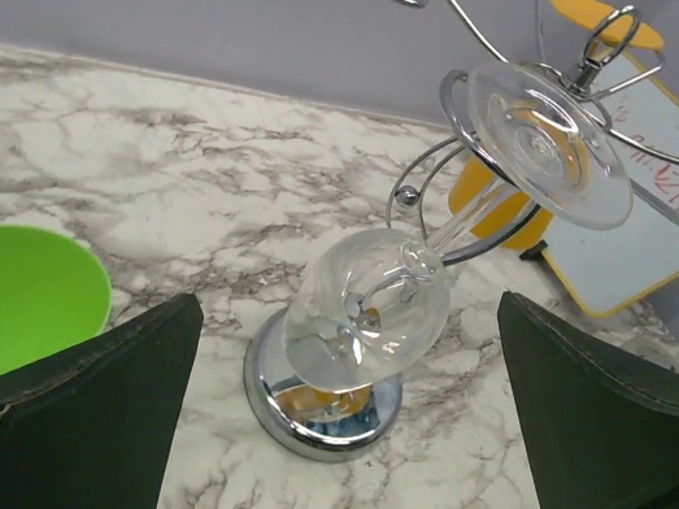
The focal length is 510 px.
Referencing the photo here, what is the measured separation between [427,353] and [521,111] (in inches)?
15.89

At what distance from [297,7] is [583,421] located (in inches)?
25.39

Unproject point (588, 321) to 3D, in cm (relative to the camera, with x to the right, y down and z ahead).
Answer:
(34.7, 9.3, 68.8)

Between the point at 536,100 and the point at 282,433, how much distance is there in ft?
1.075

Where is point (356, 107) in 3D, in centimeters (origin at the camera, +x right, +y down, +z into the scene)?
(2.7, -23.0, 78.6)

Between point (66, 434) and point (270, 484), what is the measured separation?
1.107 ft

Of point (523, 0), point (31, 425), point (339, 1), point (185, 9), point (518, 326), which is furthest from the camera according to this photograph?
point (523, 0)

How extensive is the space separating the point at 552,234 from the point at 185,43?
1.807 ft

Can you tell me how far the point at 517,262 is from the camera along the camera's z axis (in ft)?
2.309

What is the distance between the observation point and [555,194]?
0.492 ft

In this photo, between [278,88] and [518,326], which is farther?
[278,88]

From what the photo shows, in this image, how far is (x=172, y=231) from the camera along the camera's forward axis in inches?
19.65

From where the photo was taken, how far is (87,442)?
0.094 metres

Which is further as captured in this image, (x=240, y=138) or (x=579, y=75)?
(x=240, y=138)

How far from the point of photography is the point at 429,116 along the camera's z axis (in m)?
0.852

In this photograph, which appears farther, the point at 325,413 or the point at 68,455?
the point at 325,413

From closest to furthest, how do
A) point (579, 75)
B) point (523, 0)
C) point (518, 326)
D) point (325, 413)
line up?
point (518, 326)
point (579, 75)
point (325, 413)
point (523, 0)

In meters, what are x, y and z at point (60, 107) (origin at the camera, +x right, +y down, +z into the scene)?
(-0.289, -0.153, 0.540)

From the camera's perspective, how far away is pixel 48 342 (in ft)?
0.929

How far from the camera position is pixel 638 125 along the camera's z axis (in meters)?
0.697

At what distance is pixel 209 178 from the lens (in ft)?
1.849

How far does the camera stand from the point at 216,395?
1.374 ft
